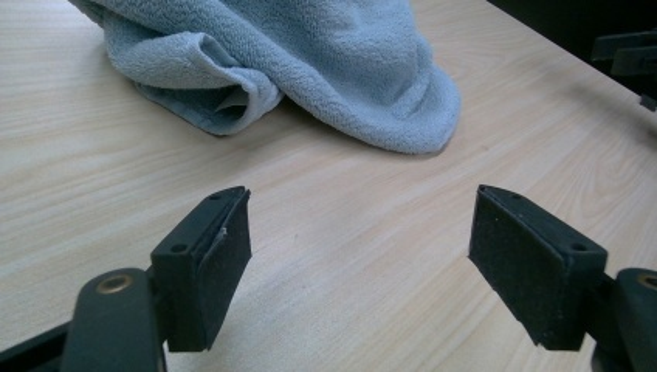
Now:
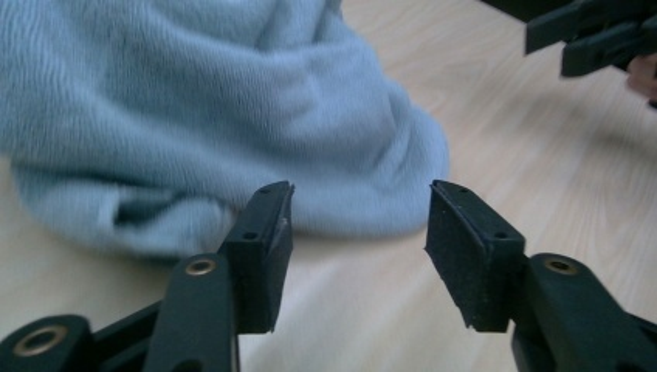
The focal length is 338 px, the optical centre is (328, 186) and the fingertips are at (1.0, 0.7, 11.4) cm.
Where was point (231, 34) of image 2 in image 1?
out of view
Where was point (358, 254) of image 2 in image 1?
[373, 158]
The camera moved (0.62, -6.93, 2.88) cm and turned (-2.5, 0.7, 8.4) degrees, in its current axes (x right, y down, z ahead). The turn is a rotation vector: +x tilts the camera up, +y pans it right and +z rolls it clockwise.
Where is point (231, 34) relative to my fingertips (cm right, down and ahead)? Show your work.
Match in image 1: out of view, so can't triangulate
Depth: about 14.8 cm
Right of the camera = (x - centre x) * depth / focal length = (231 - 328) * 14.8 / 338 = -4.2 cm
Down from the camera = (y - centre y) * depth / focal length = (34 - 186) * 14.8 / 338 = -6.7 cm
Offset = (right, down, depth) - fingertips = (-4.2, -6.7, 14.8) - (1.0, 0.7, 11.4) = (-5.2, -7.4, 3.4) cm
Would the fingertips close on that exact spot? no
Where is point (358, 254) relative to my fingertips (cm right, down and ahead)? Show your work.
Match in image 1: (373, 158)
Lens distortion: small
With the camera's turn undone = (373, 158) rotated by (2.5, -0.7, -8.4) degrees = (363, 137)
Parallax in y = 137 - 254 = -117 px
Pixels from centre = 137 - 186 = -49 px
Depth = (focal length * move down - pixels from centre * move ahead) / parallax = (338 * (-6.93) - (-49) * 2.88) / (-117) = (-2342.34 - (-141.12)) / (-117) = -2201.22 / (-117) = 18.8 cm
Right of the camera = (x - centre x) * depth / focal length = (358 - 328) * 18.8 / 338 = 1.7 cm
Down from the camera = (y - centre y) * depth / focal length = (254 - 186) * 18.8 / 338 = 3.8 cm
Offset = (right, down, depth) - fingertips = (1.7, 3.8, 18.8) - (1.0, 0.7, 11.4) = (0.7, 3.1, 7.4) cm
Would the fingertips close on that exact spot? no
